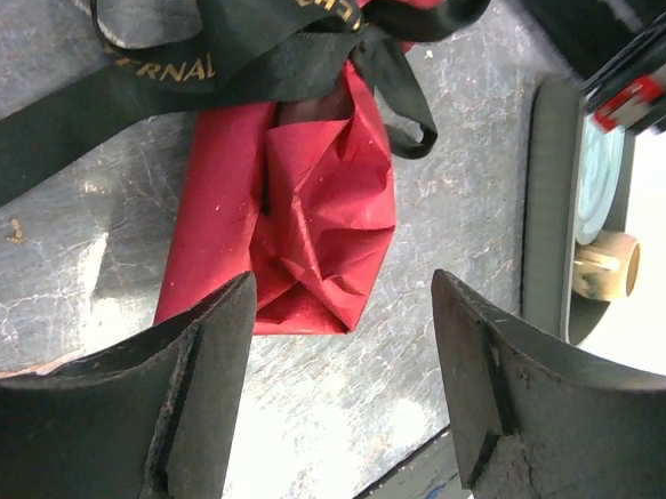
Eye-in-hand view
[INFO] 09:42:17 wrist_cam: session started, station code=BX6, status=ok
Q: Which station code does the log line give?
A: BX6
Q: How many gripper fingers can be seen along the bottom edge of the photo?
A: There are two gripper fingers.
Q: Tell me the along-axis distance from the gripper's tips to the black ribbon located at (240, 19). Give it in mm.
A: 63 millimetres
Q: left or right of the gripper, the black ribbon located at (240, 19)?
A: left
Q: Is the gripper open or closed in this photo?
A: The gripper is open.
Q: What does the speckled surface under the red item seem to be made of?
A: Polished stone, like granite
